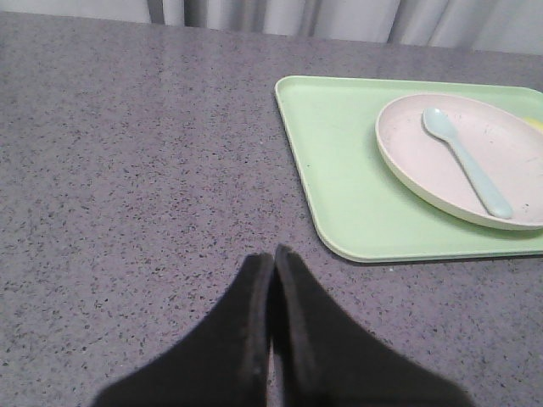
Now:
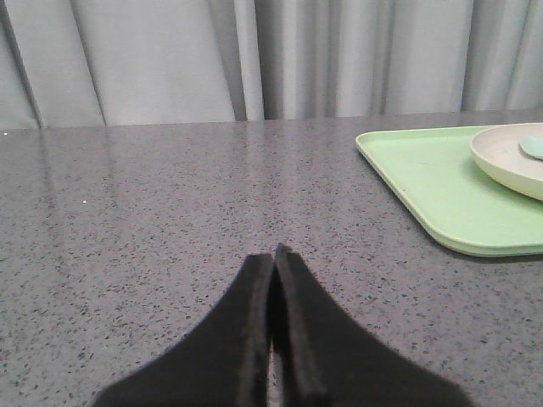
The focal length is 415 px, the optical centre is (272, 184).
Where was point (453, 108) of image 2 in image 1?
[381, 37]
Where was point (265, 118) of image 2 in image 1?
[186, 23]
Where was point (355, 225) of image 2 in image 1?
[257, 210]
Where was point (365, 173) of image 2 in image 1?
[277, 134]
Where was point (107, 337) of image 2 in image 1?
[8, 349]
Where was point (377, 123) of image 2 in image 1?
[304, 50]
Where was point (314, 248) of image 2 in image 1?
[214, 240]
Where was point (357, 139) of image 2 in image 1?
[277, 84]
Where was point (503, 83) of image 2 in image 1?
[433, 19]
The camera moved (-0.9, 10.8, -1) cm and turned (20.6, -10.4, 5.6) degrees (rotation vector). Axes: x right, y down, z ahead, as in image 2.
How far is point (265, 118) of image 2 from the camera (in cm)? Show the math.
Match in image 1: (186, 23)
Lens distortion: small
With the camera's turn undone = (186, 23) rotated by (-20.6, 10.4, -5.6) degrees = (259, 186)
Shift in y = 186 - 118 = 68 px
Pixels from centre = 186 - 184 = 2 px
Depth = (focal length · move down - pixels from centre · move ahead) / shift = (415 · 10.8 - 2 · (-1)) / 68 = (4482 - (-2)) / 68 = 4484 / 68 = 65.9 cm
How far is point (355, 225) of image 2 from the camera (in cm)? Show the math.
Match in image 1: (257, 210)
Lens distortion: small
With the camera's turn undone = (257, 210) rotated by (-20.6, 10.4, -5.6) degrees = (347, 369)
Shift in y = 369 - 225 = 144 px
Pixels from centre = 369 - 184 = 185 px
Depth = (focal length · move down - pixels from centre · move ahead) / shift = (415 · 10.8 - 185 · (-1)) / 144 = (4482 - (-185)) / 144 = 4667 / 144 = 32.4 cm
